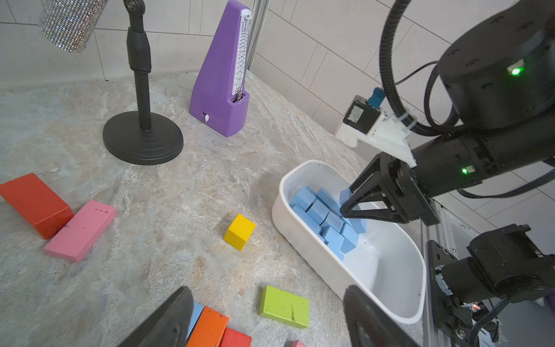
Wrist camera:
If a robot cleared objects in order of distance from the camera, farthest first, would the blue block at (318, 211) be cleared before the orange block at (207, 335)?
Yes
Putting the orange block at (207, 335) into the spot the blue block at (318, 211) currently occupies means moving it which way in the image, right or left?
Right
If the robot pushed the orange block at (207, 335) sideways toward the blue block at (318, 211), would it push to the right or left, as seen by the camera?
Right
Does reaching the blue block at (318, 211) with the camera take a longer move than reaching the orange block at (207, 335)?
Yes
